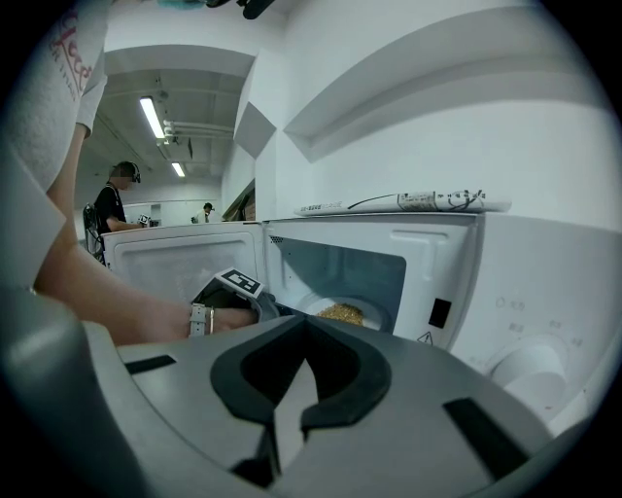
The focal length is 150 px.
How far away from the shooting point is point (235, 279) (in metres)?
0.19

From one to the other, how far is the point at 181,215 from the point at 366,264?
5.41 metres

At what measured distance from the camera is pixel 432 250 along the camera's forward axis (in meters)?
0.08

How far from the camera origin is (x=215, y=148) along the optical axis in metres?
2.85

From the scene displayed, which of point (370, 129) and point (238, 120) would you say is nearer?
point (370, 129)

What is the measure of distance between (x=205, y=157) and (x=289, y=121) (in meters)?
4.17

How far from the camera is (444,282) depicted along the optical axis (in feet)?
0.25

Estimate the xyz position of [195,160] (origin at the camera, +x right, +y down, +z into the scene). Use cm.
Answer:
(-318.1, -232.7, 314.2)

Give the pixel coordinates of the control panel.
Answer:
(544, 320)

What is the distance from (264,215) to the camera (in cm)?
79.9

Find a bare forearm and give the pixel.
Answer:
(117, 302)

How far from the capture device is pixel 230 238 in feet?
0.93

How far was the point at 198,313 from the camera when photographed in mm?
140

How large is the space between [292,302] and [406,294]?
31.2cm

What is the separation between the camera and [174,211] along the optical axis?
11.661ft

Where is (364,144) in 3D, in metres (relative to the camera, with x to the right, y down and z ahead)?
(0.201, -0.368, 0.461)

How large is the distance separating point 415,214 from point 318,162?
2.322 ft

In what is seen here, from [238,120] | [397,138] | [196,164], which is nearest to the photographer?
[397,138]

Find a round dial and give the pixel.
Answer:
[530,374]

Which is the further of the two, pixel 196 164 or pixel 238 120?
pixel 196 164
